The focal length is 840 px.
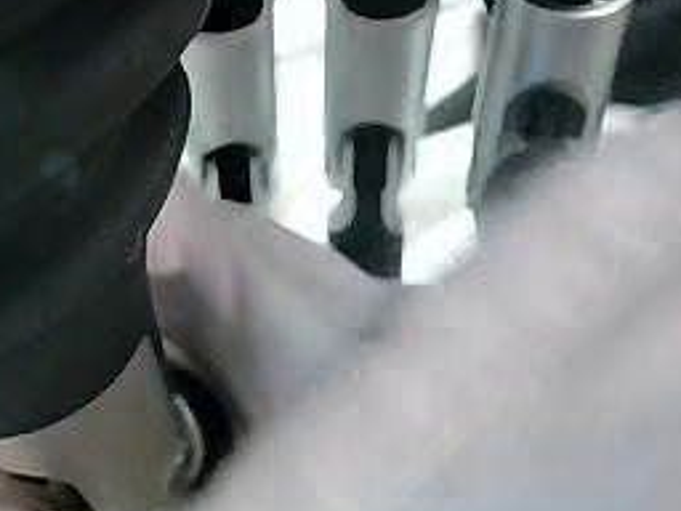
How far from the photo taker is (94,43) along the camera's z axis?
5.1 cm

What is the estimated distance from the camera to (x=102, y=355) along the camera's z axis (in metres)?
0.067

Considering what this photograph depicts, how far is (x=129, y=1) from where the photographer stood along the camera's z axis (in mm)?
52

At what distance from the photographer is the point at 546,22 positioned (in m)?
0.131

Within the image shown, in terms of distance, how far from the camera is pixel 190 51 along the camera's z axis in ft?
0.316
